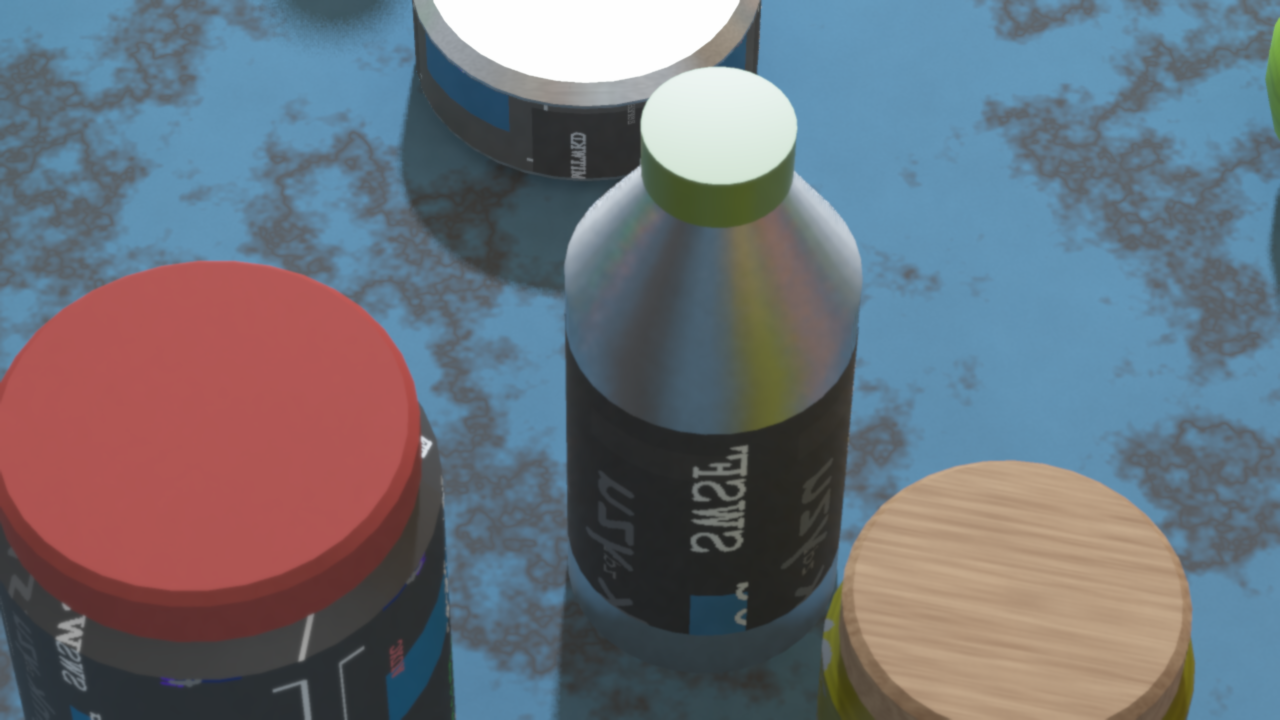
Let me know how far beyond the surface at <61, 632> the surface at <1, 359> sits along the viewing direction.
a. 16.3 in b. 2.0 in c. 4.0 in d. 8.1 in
d

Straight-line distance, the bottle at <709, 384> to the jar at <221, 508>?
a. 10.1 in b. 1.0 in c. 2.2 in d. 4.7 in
d

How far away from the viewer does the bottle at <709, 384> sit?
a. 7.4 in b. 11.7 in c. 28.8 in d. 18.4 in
c

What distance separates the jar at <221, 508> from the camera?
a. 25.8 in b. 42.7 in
a

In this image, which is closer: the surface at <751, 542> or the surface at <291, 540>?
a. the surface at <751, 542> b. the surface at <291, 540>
b

